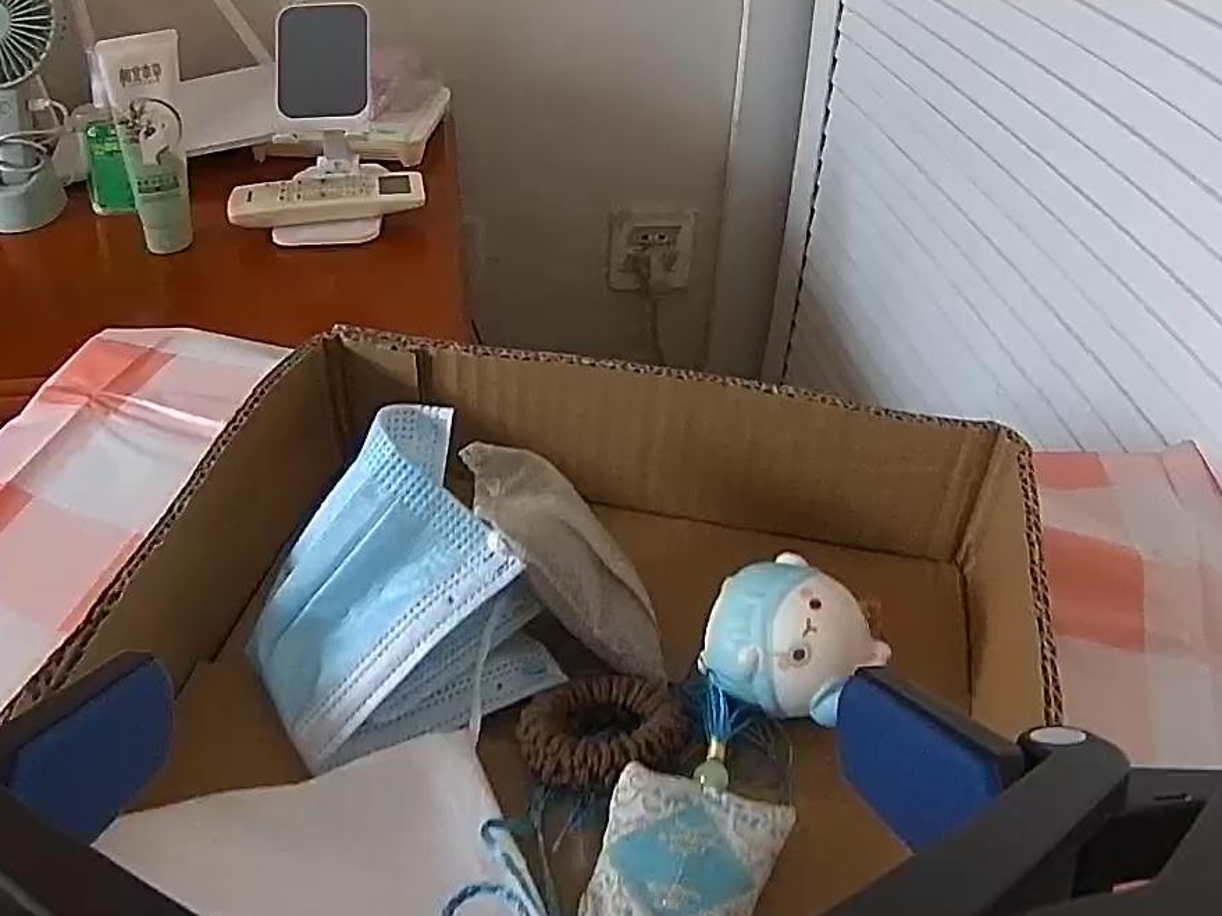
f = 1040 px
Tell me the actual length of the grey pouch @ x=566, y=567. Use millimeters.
92

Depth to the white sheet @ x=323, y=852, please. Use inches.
10

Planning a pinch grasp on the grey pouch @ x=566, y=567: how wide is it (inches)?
1

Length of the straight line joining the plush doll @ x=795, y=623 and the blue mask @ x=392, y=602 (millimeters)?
113

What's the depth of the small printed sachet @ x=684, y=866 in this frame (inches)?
9

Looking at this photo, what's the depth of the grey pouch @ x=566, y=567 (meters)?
0.29

